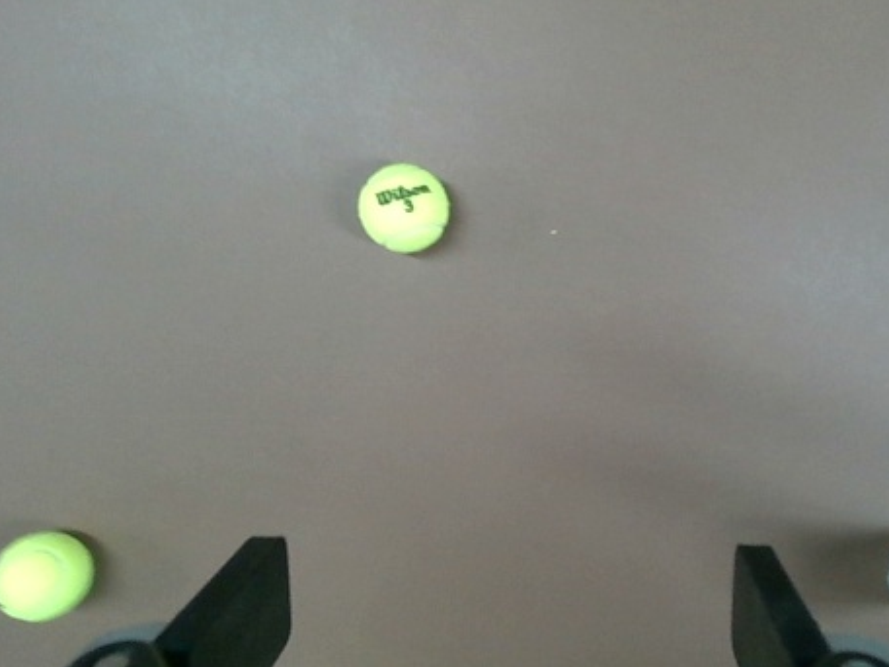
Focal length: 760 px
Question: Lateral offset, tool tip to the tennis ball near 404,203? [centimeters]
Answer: left by 10.8 cm

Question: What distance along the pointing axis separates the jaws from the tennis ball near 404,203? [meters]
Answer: 0.417 m

